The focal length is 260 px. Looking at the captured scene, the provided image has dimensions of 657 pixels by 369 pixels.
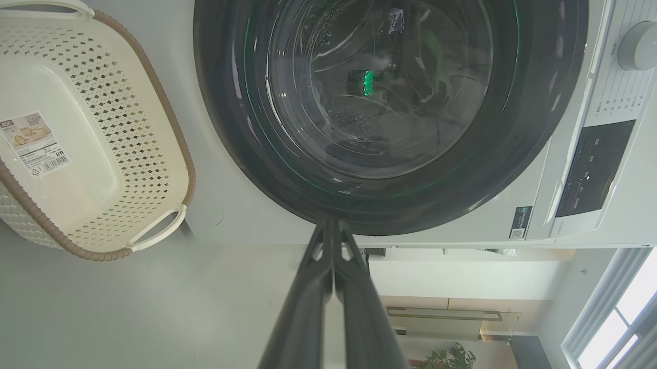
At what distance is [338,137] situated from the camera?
44.5 centimetres

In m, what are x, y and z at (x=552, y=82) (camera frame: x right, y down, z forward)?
(0.253, -0.116, 0.290)

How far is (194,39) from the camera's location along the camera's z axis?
33.5 centimetres

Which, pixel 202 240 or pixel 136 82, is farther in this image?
pixel 202 240

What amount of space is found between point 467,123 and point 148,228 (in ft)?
1.65

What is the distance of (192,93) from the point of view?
1.294 ft

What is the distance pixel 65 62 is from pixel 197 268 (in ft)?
1.67

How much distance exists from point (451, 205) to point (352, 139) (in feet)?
0.62

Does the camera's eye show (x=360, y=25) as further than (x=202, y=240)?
No

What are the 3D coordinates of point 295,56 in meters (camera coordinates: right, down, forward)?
(-0.049, -0.195, 0.401)

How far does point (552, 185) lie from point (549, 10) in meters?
0.26

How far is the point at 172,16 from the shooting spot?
1.155 ft

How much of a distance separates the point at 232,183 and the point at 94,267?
0.875ft

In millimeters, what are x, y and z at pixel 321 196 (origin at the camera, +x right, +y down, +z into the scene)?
(-11, 21, 433)

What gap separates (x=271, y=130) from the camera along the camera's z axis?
1.390ft

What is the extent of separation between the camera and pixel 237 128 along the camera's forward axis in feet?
1.27

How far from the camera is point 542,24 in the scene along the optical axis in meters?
0.27

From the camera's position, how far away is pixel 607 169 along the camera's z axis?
14.95 inches

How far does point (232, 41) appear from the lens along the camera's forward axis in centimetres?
34.8

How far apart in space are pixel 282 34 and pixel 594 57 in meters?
0.41
